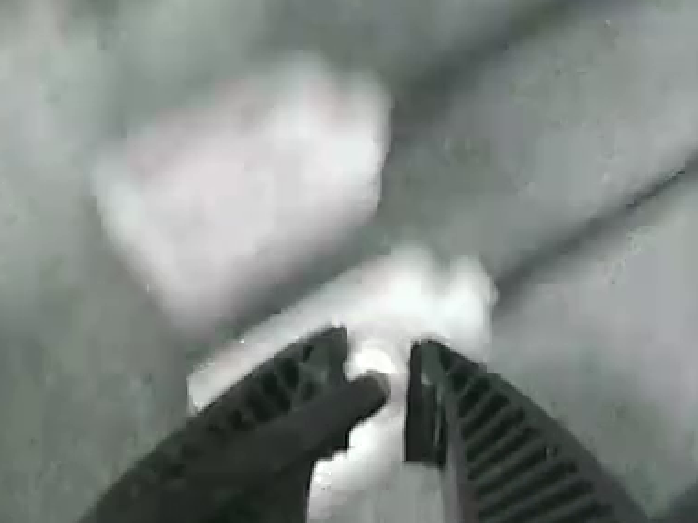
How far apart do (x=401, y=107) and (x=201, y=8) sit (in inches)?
2.00

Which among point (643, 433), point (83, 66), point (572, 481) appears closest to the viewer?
point (572, 481)

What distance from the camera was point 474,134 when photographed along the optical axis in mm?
176

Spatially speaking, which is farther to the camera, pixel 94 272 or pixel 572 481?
pixel 94 272

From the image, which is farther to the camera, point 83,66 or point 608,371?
point 83,66

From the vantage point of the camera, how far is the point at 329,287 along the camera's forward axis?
17.3cm

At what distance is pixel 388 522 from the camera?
16.4cm

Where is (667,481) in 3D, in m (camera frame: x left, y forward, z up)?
(-0.063, 0.160, -0.043)

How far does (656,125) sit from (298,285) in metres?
0.084

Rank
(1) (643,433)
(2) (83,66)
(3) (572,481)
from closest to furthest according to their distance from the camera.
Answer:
(3) (572,481), (1) (643,433), (2) (83,66)

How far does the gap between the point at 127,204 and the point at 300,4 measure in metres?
0.058

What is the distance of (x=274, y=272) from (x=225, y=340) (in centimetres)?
1.7

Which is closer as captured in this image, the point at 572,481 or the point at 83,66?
the point at 572,481

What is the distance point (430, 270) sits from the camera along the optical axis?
6.77 inches

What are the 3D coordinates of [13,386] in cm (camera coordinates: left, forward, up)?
(6.7, 17.6, -2.5)

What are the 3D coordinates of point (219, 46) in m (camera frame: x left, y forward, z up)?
(0.029, 0.186, 0.048)

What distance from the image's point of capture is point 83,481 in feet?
0.562

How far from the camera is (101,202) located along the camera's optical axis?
18.1 centimetres

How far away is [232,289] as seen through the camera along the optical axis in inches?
6.90

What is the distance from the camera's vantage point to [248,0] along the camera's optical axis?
0.188 m

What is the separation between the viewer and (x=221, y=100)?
18.3 centimetres

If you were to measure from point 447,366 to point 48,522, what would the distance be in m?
0.094

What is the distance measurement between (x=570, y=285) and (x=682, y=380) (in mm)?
29
